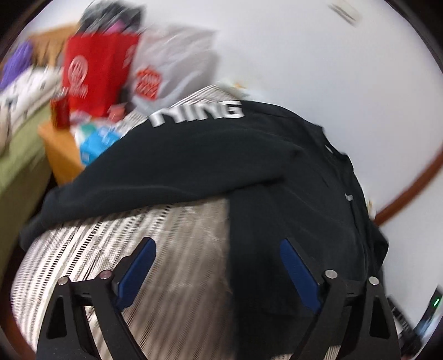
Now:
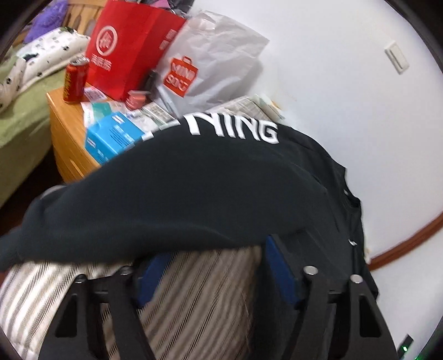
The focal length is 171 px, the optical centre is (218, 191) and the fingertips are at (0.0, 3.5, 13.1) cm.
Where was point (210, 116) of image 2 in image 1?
[173, 109]
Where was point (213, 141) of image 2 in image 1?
[177, 127]
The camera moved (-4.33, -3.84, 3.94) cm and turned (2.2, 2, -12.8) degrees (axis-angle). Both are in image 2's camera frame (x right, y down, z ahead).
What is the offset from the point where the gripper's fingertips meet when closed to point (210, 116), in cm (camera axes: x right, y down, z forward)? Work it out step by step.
Match in image 1: (173, 109)
Lens distortion: too large to triangulate
Estimated depth ≈ 20.6 cm
Right of the camera ≈ -1.1 cm
Down from the camera ≈ -9.8 cm
Offset = (right, down, depth) − fingertips = (-1.1, -9.8, 20.6) − (0.0, 3.5, 13.1) = (-1.1, -13.3, 7.5) cm
If I closed now, would that point be between the fingertips? no
